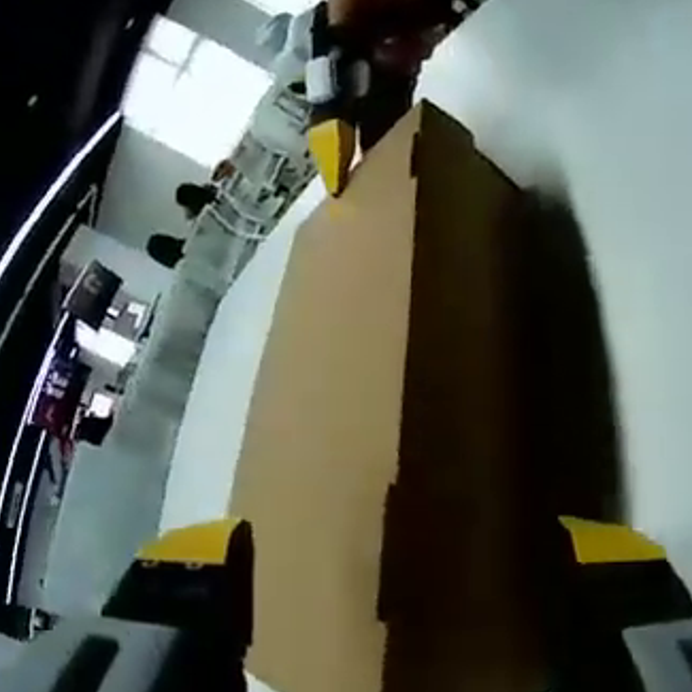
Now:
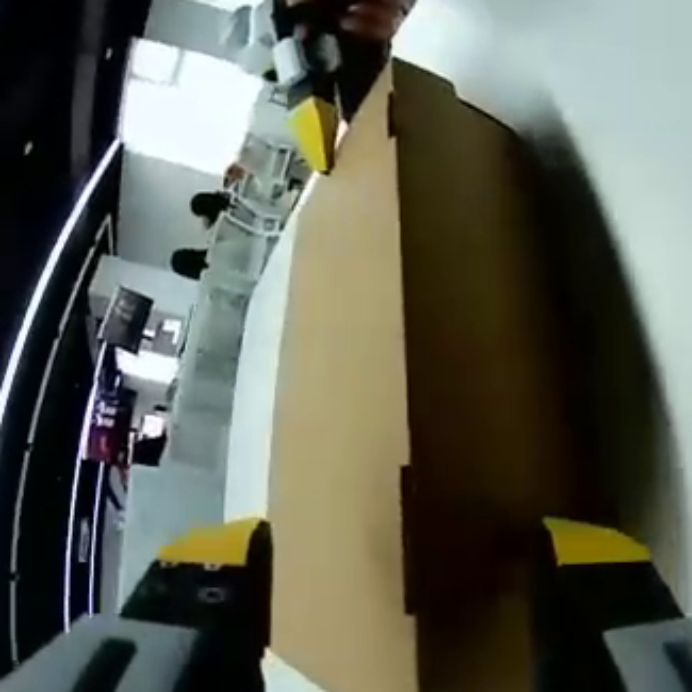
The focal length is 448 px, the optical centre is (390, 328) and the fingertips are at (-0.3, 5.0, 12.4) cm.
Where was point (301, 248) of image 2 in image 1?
[297, 262]
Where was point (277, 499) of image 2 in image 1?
[247, 499]
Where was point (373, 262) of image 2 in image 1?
[376, 298]
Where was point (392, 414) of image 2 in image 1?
[385, 435]
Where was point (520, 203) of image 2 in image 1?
[515, 255]
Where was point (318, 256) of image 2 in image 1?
[316, 275]
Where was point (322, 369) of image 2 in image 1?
[307, 387]
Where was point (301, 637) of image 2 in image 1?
[267, 636]
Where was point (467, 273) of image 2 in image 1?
[460, 319]
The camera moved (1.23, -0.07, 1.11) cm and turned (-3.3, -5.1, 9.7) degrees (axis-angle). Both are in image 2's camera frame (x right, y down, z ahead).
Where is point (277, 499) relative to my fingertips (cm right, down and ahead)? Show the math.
Same point in image 1: (247, 499)
Lens distortion: too large to triangulate
Depth ≈ 21.8 cm
Right of the camera ≈ -5.9 cm
Down from the camera ≈ 9.0 cm
Offset = (right, down, depth) − fingertips = (-5.9, 9.0, 21.8) − (-0.3, 5.0, 12.4) = (-5.6, 4.0, 9.4) cm
If I closed now, would that point be between the fingertips? no
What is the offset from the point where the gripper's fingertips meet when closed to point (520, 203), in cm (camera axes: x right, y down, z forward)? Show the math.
Same point in image 1: (515, 255)
Lens distortion: too large to triangulate
Depth ≈ 21.9 cm
Right of the camera ≈ 6.7 cm
Down from the camera ≈ -6.5 cm
Offset = (right, down, depth) − fingertips = (6.7, -6.5, 21.9) − (-0.3, 5.0, 12.4) = (7.0, -11.5, 9.5) cm
If I closed now, would that point be between the fingertips? no
